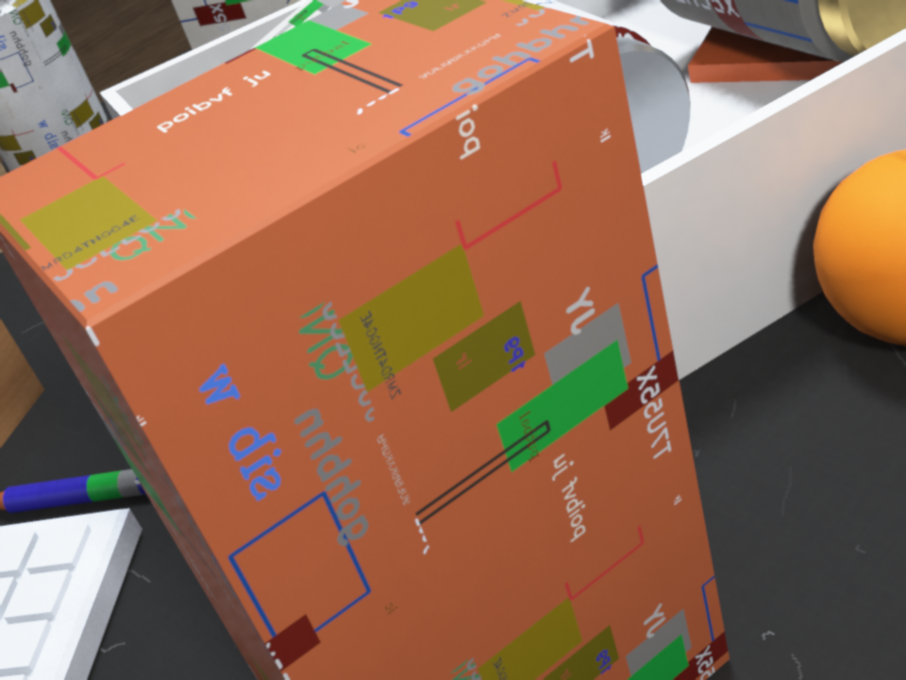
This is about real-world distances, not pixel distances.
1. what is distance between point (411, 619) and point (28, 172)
106 mm.
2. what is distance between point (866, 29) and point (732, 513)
213 mm.
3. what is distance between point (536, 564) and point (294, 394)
75 mm.
